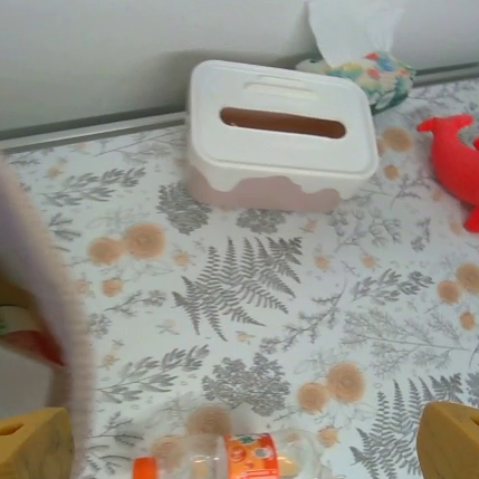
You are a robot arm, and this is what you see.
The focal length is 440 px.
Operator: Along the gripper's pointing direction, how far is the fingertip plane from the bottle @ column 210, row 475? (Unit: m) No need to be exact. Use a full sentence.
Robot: Along the gripper's pointing direction, the bottle @ column 210, row 475 lies ahead of the fingertips by 0.19 meters.
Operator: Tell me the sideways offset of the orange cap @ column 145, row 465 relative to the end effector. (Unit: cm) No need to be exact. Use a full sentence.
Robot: The horizontal offset in the image from the tool tip to the orange cap @ column 145, row 465 is 8 centimeters to the left.
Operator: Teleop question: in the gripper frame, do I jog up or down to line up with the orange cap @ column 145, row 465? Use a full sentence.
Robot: For pointing at the orange cap @ column 145, row 465, the required vertical shift in the gripper's own frame is down.
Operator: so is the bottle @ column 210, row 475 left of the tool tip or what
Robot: Yes
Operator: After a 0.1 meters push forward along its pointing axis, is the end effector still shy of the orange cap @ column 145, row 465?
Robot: Yes
